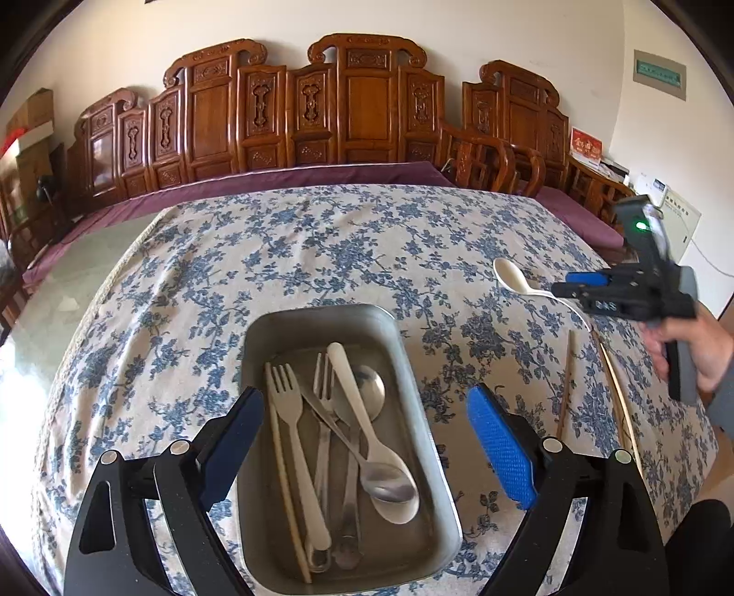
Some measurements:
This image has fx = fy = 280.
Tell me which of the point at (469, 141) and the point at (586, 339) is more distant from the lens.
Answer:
Looks like the point at (469, 141).
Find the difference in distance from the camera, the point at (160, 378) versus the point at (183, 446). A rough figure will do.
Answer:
16 centimeters farther.
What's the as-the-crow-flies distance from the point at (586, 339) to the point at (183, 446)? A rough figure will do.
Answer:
Roughly 42 centimeters.
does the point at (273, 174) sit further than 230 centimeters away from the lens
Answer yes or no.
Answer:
no
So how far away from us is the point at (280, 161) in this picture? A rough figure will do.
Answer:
Maybe 107 centimeters.
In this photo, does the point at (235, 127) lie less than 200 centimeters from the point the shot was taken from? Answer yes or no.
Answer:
yes
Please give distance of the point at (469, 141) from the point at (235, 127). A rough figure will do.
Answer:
Somewhere around 97 centimeters.
